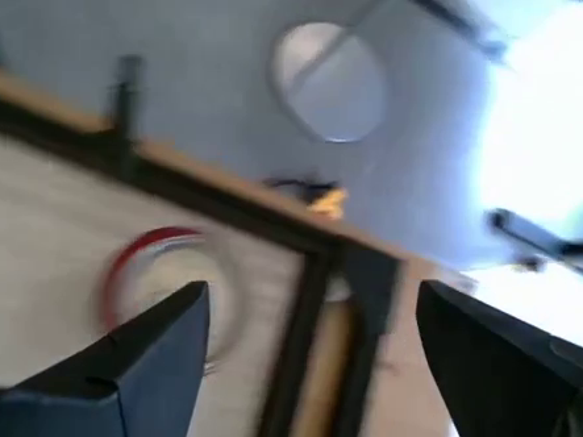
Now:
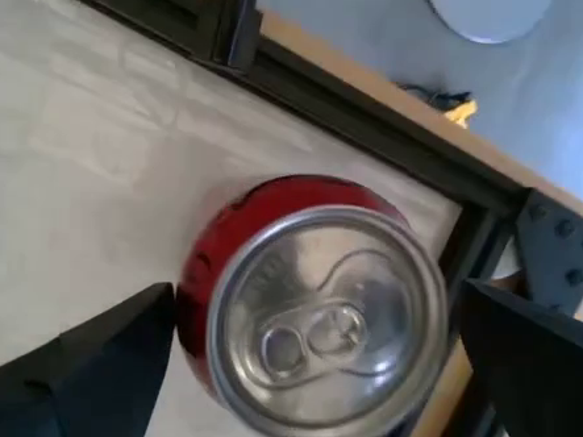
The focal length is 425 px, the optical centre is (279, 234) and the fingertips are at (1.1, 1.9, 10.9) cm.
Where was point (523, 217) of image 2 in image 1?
[343, 256]
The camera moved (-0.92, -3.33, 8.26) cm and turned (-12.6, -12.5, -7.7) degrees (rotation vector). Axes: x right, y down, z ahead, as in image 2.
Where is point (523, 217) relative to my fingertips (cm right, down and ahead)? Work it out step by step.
Match in image 1: (343, 256)
Lens distortion: small
Without the rotation = (343, 256) rotated by (12.6, 12.5, 7.7) degrees = (447, 176)
Disparity in x = 447 - 523 = -76 px
Pixels from centre = 447 - 279 = 168 px
Depth = (focal length · move right - pixels from centre · move ahead) / disparity = (425 · (-0.92) - 168 · 8.26) / (-76) = (-391 - 1387.68) / (-76) = -1778.68 / (-76) = 23.4 cm
Right of the camera ≈ 13.6 cm
Down from the camera ≈ -0.9 cm
From the fingertips = (right, down, depth) - fingertips = (13.6, -0.9, 23.4) - (1.1, 1.9, 10.9) = (12.5, -2.8, 12.5) cm
Between the fingers? no
